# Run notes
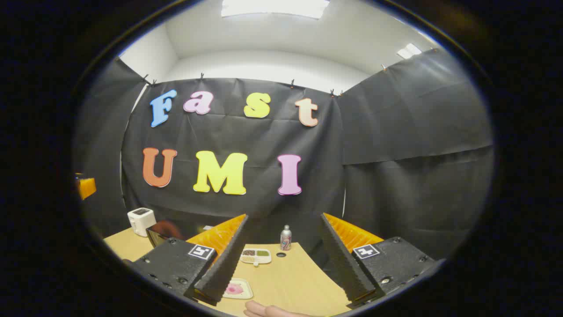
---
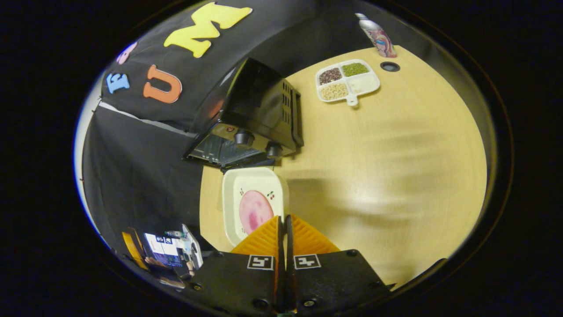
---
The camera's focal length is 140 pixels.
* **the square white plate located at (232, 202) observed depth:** 22.5 cm
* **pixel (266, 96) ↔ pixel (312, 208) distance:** 27.5 cm
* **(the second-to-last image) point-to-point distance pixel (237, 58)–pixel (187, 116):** 106.3 cm
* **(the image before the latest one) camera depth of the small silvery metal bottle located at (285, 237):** 68.2 cm
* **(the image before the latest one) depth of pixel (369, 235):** 8.4 cm
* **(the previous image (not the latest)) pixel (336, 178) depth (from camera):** 100.7 cm
